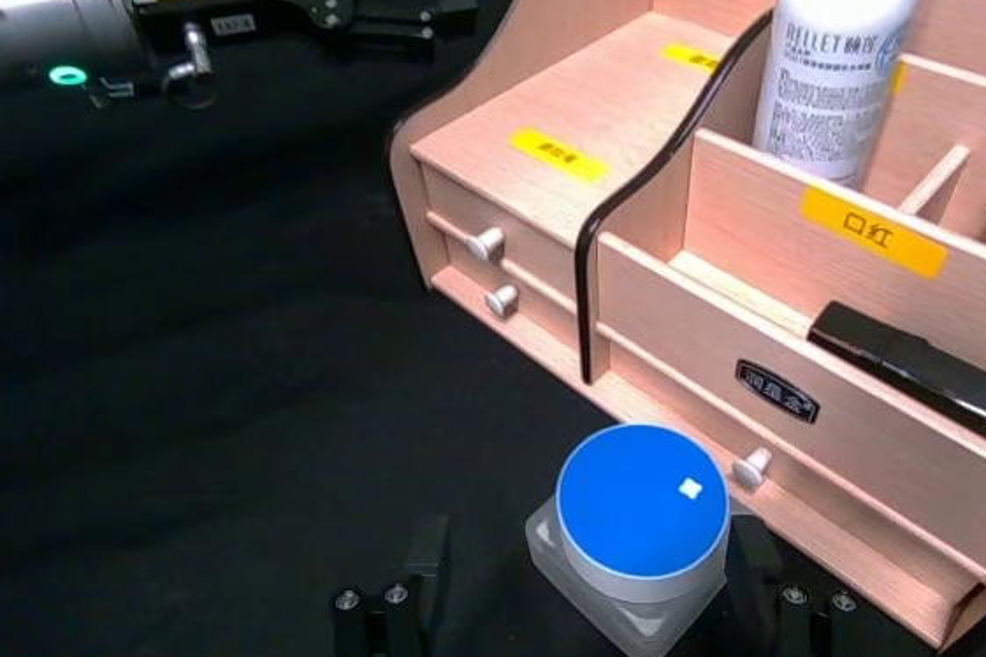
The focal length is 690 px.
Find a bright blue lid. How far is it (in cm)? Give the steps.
Pixel: (642, 505)
Edges: (558, 501), (728, 501)
Size in the image = 728 − 558 = 170 px
Physical size ≈ 5.3 cm
Depth = focal length × physical size / size in the image = 690 × 5.3 / 170 = 21.5 cm
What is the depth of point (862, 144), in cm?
24.9
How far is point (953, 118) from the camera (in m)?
0.25
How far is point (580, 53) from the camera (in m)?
0.35
